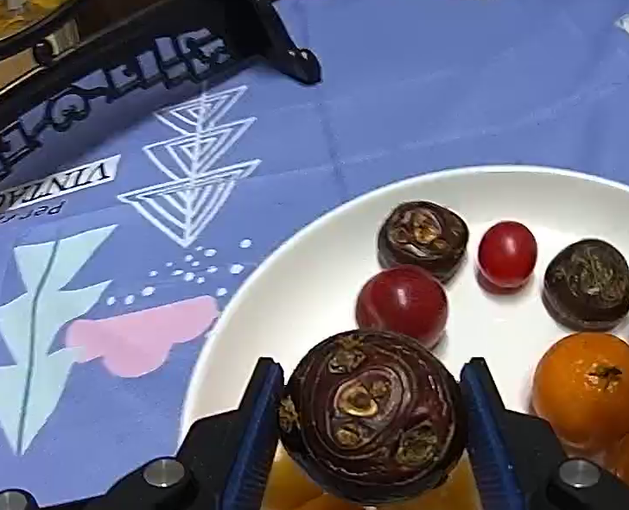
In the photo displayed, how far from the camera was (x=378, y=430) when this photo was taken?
101 millimetres

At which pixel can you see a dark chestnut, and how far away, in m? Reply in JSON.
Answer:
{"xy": [373, 426], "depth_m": 0.101}

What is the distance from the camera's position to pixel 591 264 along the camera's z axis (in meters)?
0.206

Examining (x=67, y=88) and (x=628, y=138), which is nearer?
(x=628, y=138)

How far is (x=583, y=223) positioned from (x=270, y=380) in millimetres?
195

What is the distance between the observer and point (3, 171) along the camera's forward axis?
0.374m

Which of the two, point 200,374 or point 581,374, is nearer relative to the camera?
point 581,374

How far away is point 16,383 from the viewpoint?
0.266 metres

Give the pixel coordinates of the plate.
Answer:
(282,349)

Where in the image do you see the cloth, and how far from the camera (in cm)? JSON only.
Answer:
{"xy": [464, 72], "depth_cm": 39.0}

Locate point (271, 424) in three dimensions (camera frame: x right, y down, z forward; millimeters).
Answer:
(-9, 35, 106)

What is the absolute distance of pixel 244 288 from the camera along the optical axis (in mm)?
230

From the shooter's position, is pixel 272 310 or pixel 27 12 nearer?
pixel 272 310

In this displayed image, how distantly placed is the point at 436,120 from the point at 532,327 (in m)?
0.185

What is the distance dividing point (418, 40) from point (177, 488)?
0.445 m

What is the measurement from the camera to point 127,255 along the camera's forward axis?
1.045 feet

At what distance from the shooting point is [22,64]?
1.013 meters

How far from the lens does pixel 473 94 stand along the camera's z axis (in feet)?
1.199

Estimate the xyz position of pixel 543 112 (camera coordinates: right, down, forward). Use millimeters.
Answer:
(157, -99, 334)
